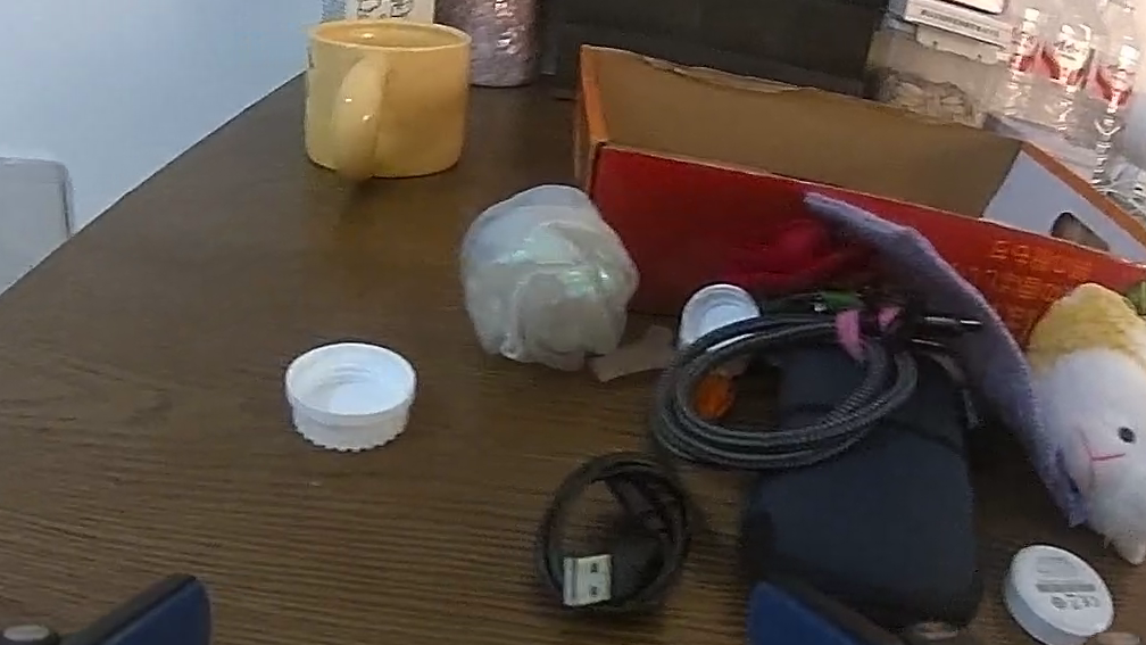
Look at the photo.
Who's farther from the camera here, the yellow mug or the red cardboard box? The yellow mug
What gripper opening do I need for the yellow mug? 93 millimetres
